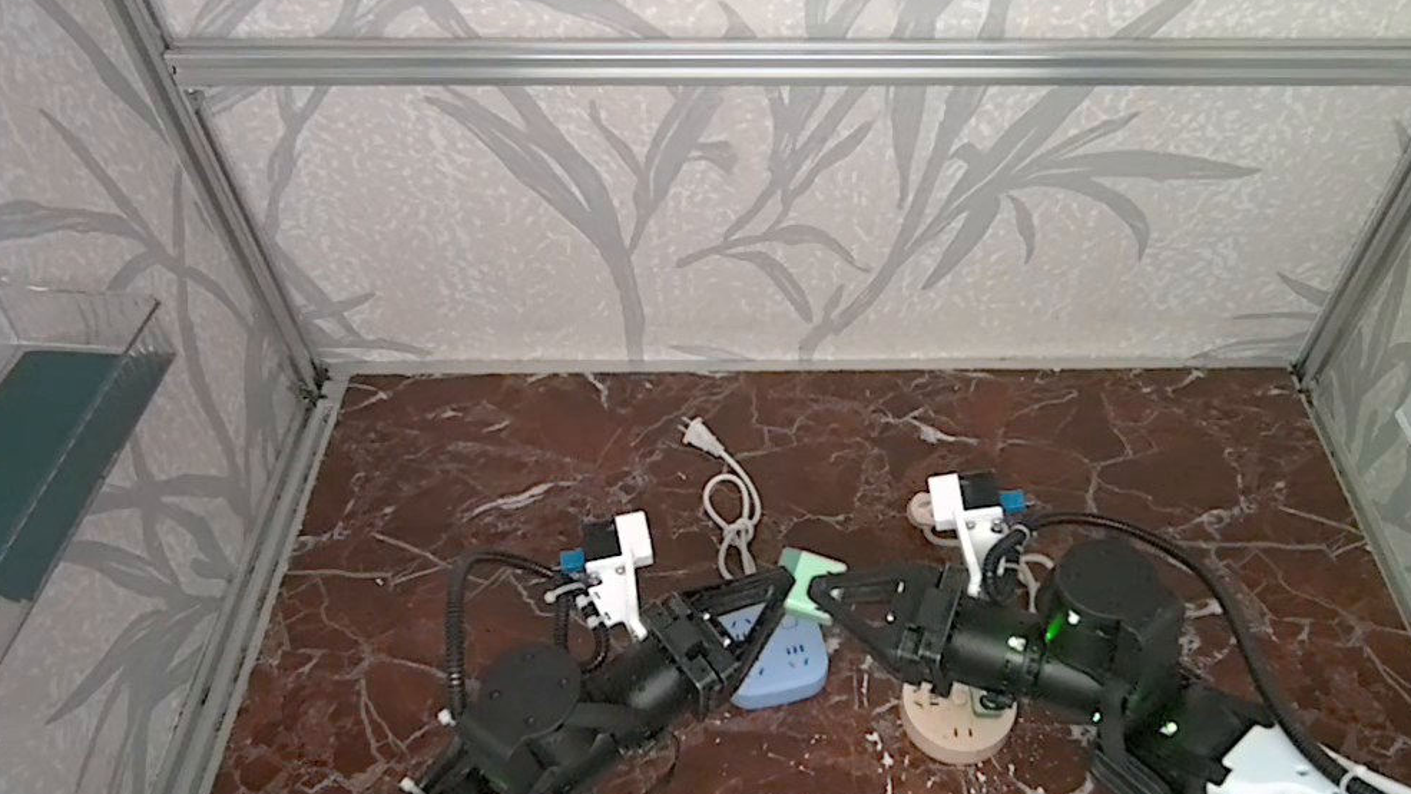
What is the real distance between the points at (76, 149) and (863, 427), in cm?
78.5
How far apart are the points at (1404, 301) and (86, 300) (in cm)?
127.5
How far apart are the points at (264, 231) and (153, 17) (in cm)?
23.7
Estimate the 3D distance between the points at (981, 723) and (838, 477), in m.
0.322
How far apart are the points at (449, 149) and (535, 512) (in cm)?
37.8
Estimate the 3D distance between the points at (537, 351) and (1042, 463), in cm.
60.7
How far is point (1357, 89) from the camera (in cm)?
101.8
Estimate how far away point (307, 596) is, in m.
1.045
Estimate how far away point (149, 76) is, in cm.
94.7
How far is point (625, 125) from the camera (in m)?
1.046
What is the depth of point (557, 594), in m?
0.706
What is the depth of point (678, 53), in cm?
96.9
